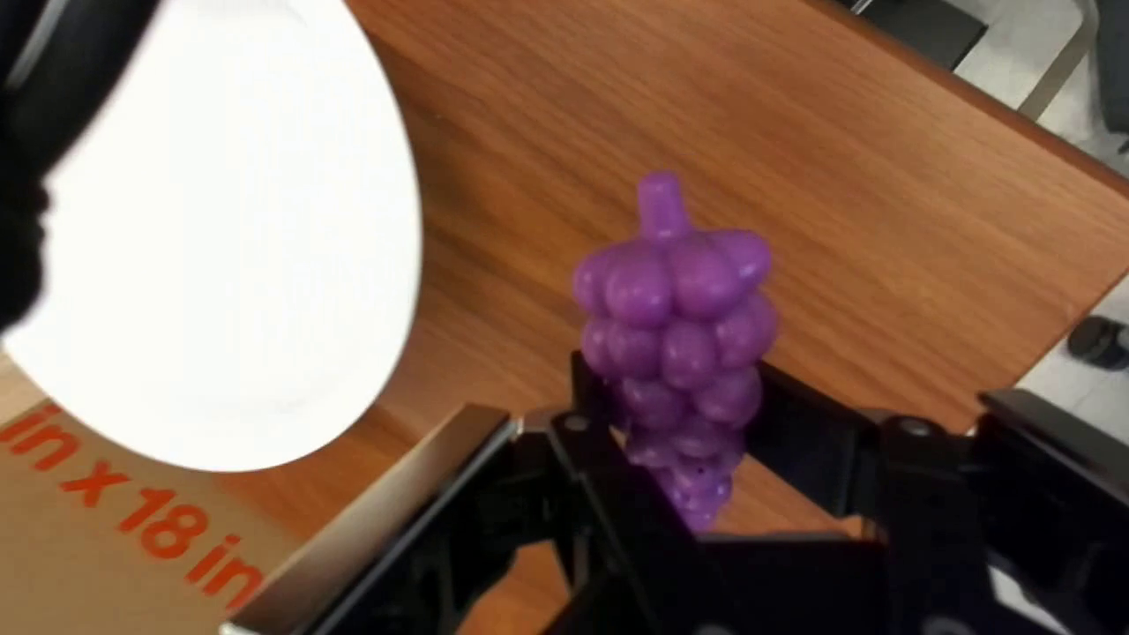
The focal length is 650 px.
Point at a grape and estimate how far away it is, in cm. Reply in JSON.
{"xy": [688, 338], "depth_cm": 14.8}
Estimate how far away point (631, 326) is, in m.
0.15
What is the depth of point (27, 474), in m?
0.32
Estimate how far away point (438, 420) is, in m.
0.31
